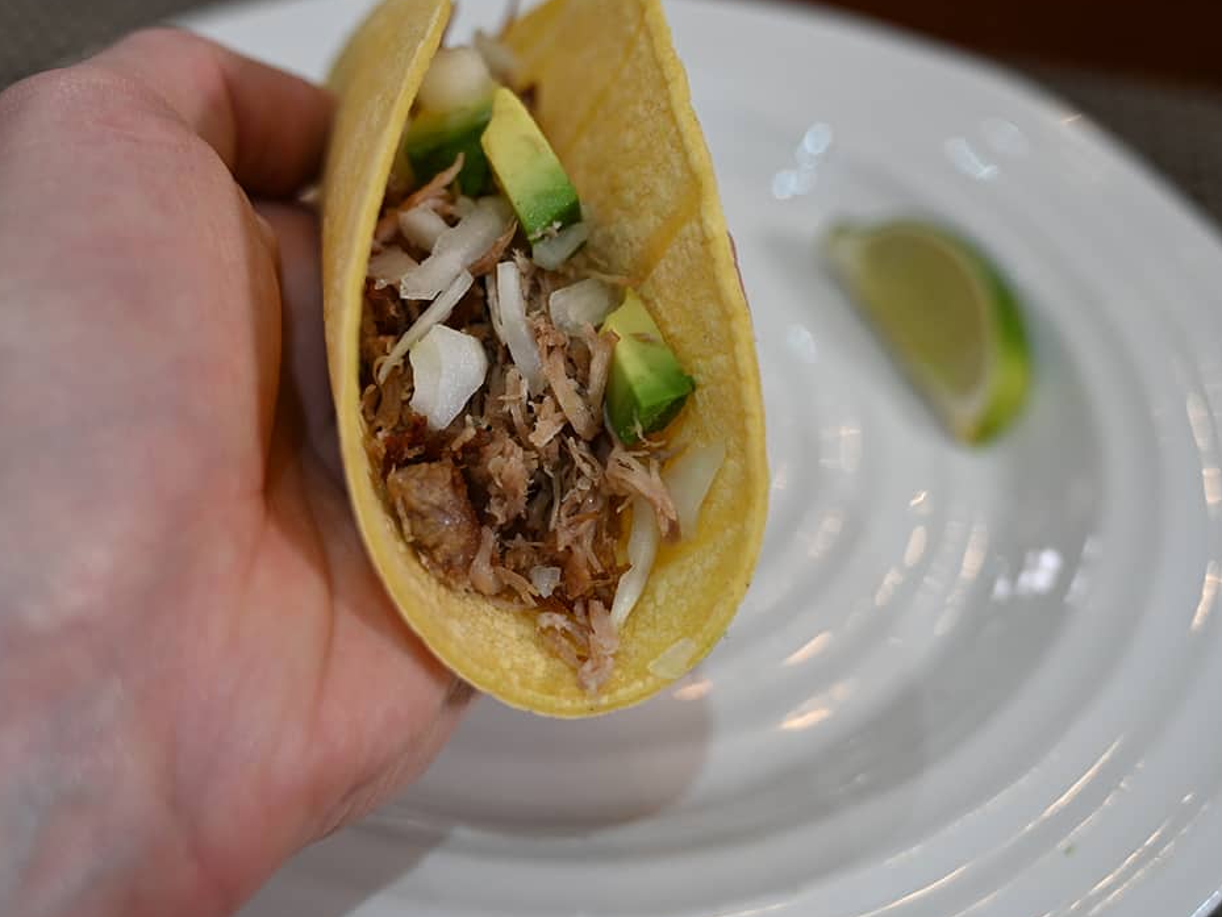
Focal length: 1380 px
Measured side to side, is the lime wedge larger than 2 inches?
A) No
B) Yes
A
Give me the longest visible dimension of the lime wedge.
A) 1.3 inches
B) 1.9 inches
B
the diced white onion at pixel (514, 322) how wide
0.2 inches.
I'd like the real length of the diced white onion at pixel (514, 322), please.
0.7 inches.
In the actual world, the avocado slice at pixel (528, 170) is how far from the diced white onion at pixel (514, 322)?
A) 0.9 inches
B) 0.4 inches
A
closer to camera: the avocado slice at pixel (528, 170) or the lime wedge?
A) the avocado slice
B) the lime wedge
A
